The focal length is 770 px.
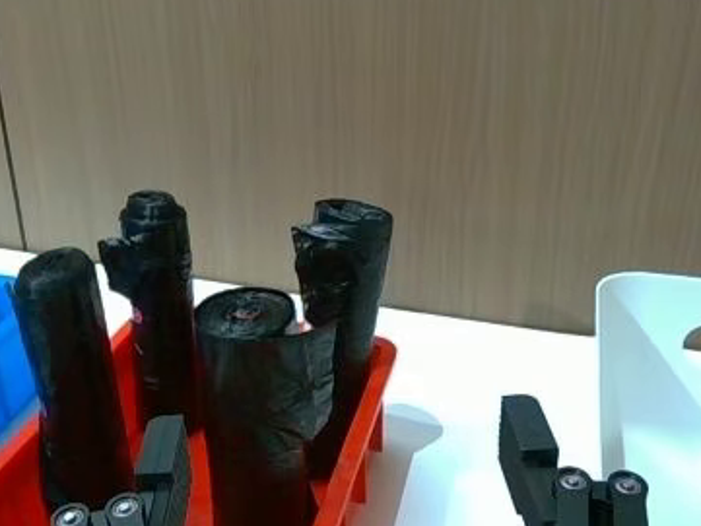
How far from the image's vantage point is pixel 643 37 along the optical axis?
20.46 inches

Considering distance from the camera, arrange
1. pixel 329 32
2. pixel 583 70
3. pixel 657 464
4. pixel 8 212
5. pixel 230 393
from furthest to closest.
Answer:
pixel 8 212, pixel 329 32, pixel 583 70, pixel 657 464, pixel 230 393

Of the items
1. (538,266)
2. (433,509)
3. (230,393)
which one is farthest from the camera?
(538,266)

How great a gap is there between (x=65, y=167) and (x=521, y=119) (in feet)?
1.368

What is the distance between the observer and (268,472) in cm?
35.6

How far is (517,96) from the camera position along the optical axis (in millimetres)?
561

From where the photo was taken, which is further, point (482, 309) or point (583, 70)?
point (482, 309)

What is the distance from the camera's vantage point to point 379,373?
0.460 meters

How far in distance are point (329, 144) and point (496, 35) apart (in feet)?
0.522

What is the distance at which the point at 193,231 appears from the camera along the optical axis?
27.29 inches

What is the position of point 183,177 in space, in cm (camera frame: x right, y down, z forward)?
(-14.8, -7.6, 67.1)

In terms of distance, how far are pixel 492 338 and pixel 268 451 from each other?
0.317m

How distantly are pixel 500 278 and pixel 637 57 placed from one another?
8.01 inches

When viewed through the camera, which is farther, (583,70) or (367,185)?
(367,185)

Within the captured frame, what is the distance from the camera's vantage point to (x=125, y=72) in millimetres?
642

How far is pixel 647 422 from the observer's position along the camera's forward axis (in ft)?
1.658

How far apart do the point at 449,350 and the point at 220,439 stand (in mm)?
297

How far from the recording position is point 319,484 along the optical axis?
469mm

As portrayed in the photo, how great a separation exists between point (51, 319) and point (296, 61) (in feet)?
1.036

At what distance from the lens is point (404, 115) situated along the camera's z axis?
592mm

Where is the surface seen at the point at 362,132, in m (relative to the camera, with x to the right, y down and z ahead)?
(0.009, -0.105, 0.608)

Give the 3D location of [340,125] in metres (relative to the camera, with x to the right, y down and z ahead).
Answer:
(-0.008, -0.111, 0.609)

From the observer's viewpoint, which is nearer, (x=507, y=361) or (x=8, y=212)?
(x=507, y=361)
